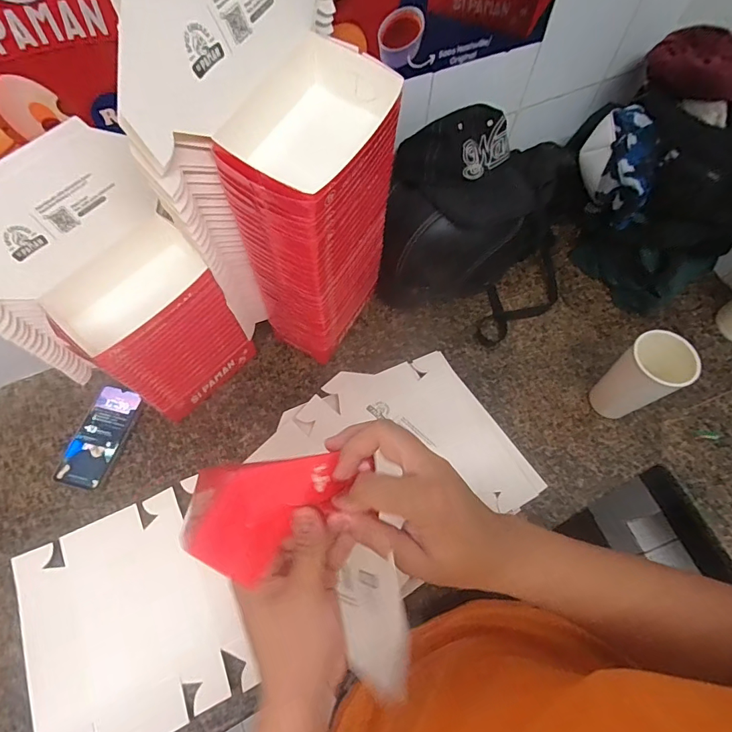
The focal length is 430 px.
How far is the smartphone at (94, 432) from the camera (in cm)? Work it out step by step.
Edge pixels: (129, 390), (71, 486)
Actual size across the line of sight ≈ 17.9 cm
Size in the image = sqrt((129 - 71)^2 + (486 - 390)^2) = 112 px
Distance from the camera = focal length * actual size / size in the image = 430 * 17.9 / 112 = 68.7 cm
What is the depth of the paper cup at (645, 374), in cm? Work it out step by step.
Edge pixels: (588, 401), (696, 350)
Actual size across the line of sight ≈ 18.5 cm
Size in the image = sqrt((696 - 588)^2 + (401 - 350)^2) = 119 px
Distance from the camera = focal length * actual size / size in the image = 430 * 18.5 / 119 = 66.8 cm
